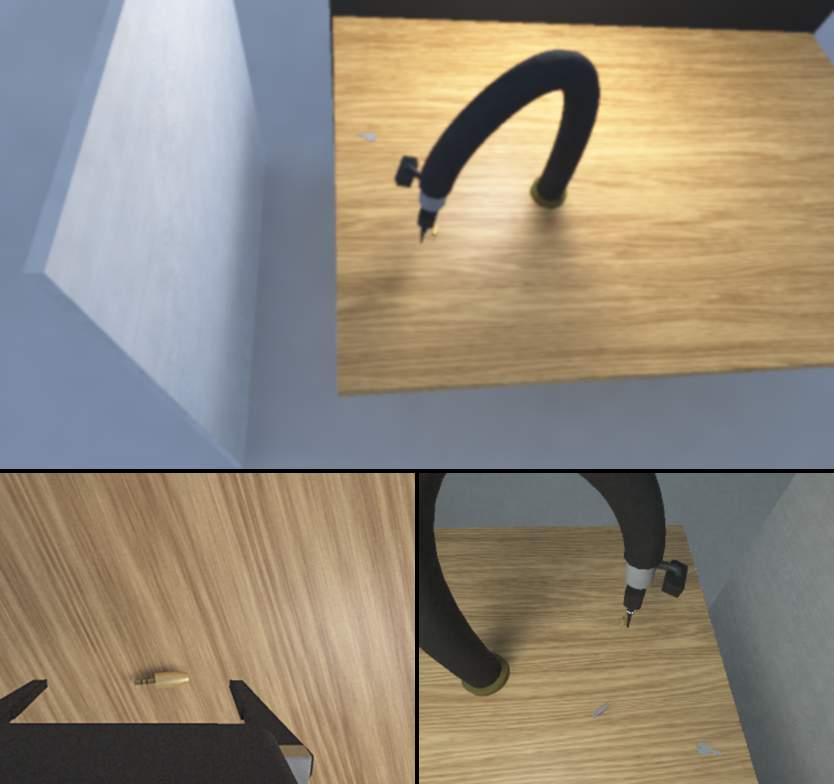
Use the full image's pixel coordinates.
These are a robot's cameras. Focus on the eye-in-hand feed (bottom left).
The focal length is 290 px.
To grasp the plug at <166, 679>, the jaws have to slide right.
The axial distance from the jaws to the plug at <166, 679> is 43 millimetres.
